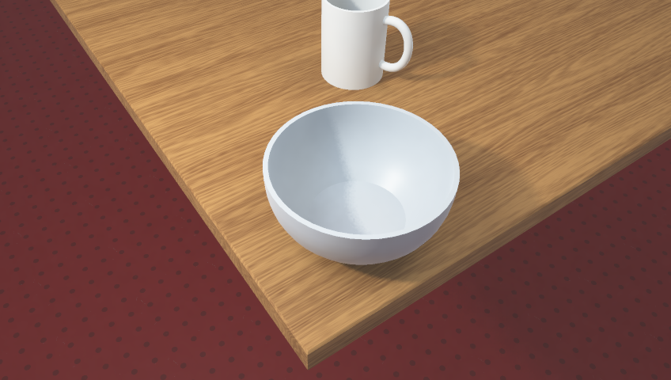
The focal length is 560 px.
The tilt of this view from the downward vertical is 43°.
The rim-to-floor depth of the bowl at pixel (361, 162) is 0.070m.
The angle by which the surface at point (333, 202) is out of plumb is 90°.
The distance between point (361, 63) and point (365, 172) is 0.152m.
